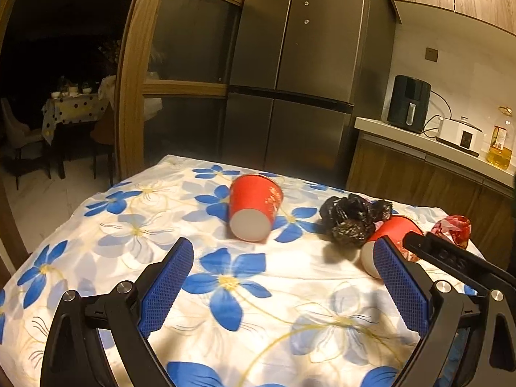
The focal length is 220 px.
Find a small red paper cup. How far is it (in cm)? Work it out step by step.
Position in the image: (255, 196)
Edge pixels: (229, 206), (277, 209)
Size in the image = sqrt((277 - 229)^2 + (209 - 206)^2) = 48 px
Real size: about 6.2 cm
Distance from the camera = focal length * real size / size in the image = 220 * 6.2 / 48 = 28.4 cm
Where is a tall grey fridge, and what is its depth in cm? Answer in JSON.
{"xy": [313, 51], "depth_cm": 83.2}
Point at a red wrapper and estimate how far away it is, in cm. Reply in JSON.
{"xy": [454, 229], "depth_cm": 30.8}
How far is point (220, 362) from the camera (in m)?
0.119
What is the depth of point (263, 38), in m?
0.960
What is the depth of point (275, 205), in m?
0.291
